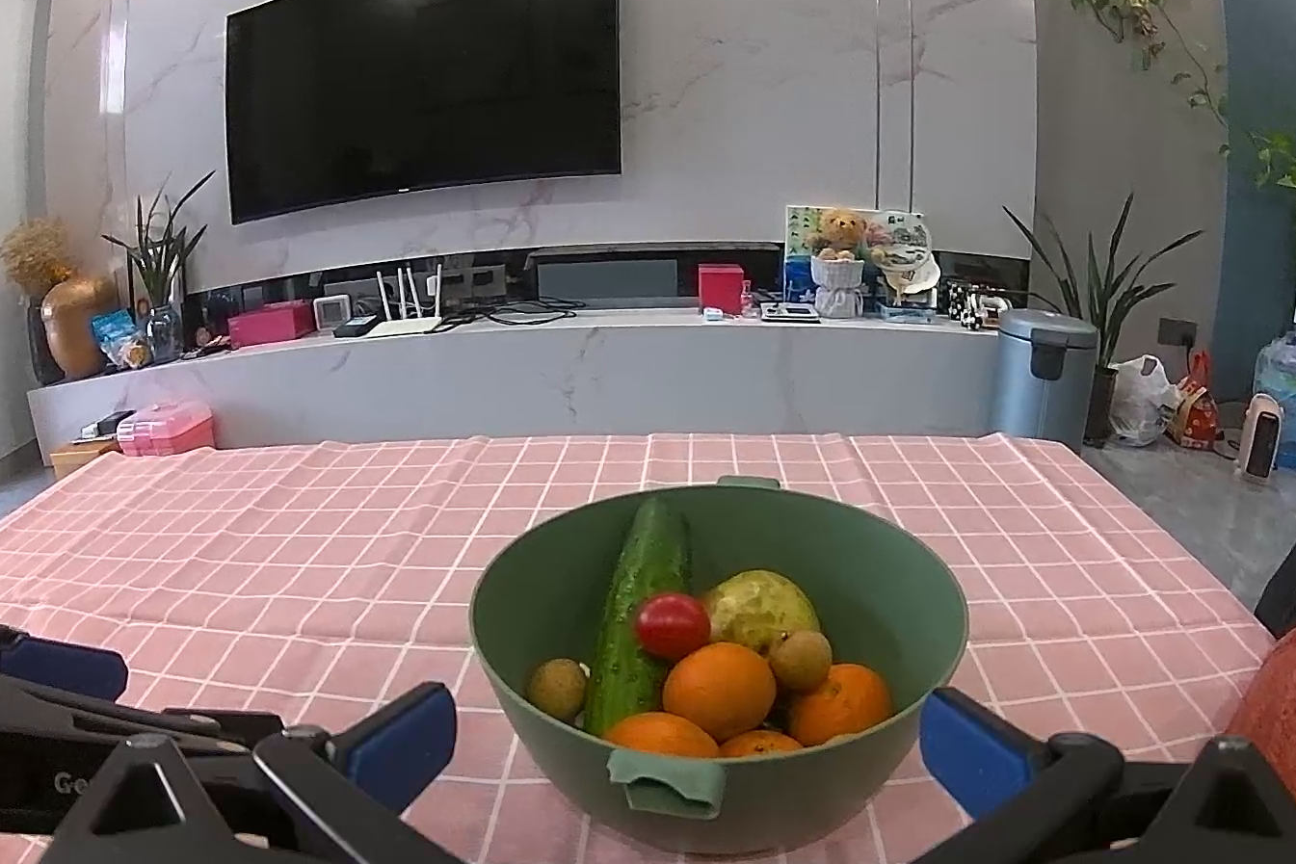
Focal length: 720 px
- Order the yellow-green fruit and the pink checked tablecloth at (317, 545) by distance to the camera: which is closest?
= yellow-green fruit
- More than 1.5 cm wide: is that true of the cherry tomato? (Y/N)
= Y
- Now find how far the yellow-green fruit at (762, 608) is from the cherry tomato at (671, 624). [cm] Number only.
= 4.4
